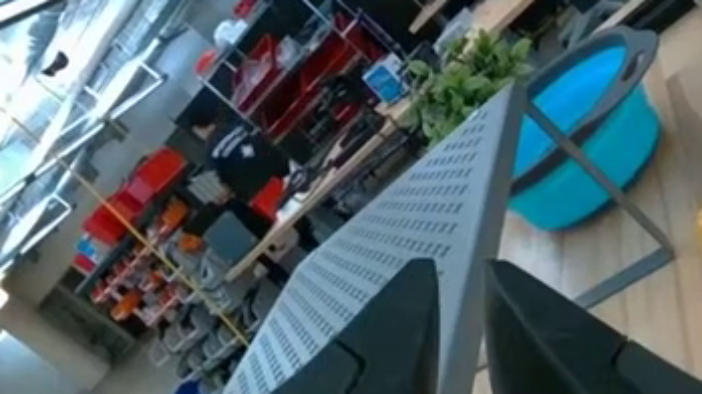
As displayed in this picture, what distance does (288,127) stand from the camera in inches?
198.58

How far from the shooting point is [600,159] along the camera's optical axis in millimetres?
479

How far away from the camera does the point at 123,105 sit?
16.868ft

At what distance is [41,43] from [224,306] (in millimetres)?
2739

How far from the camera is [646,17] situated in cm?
68.0

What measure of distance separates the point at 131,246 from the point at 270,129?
85.40 inches

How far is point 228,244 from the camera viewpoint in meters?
2.850

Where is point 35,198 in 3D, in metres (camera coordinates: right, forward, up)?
(-2.379, 5.131, -0.004)

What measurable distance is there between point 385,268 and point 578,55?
397mm

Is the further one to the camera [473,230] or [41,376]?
[41,376]

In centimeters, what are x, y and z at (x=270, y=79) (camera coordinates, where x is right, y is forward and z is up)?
(-59.6, 497.2, 89.0)

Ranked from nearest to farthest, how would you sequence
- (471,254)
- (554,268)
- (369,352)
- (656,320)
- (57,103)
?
(369,352) < (471,254) < (656,320) < (554,268) < (57,103)

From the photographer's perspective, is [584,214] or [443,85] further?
[443,85]

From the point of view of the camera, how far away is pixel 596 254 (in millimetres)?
474

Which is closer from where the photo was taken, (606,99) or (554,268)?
(606,99)

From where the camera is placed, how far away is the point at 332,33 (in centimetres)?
474.3

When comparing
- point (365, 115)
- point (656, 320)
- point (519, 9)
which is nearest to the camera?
point (656, 320)

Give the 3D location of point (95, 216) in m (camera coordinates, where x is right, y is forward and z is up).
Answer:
(-1.168, 3.103, -0.086)

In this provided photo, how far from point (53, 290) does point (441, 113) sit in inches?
204.03

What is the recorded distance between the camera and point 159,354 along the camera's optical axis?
11.352ft

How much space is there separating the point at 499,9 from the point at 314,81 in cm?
297.1

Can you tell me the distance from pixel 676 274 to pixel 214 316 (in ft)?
9.675

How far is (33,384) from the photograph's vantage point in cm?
506.5
